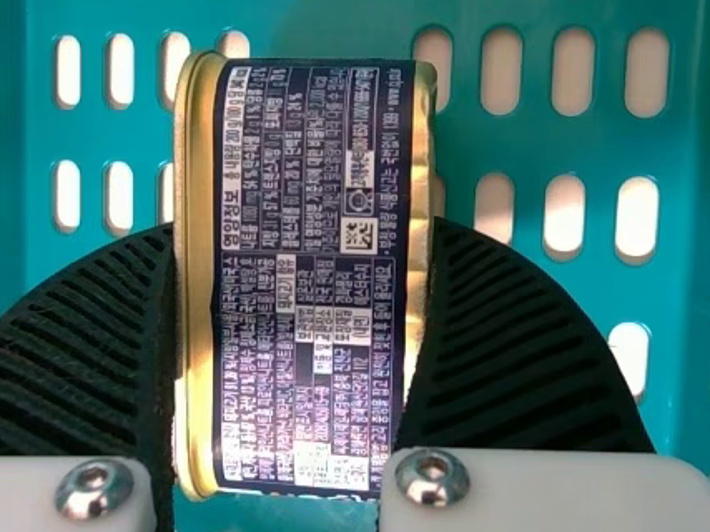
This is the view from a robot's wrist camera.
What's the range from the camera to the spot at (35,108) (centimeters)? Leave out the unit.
18.8
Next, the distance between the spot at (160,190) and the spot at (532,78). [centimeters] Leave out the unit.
10.8
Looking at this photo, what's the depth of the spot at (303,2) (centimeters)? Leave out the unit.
17.3
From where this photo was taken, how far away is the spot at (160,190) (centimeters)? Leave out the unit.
18.6
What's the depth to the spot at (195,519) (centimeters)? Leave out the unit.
19.6
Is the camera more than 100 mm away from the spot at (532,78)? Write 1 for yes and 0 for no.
1
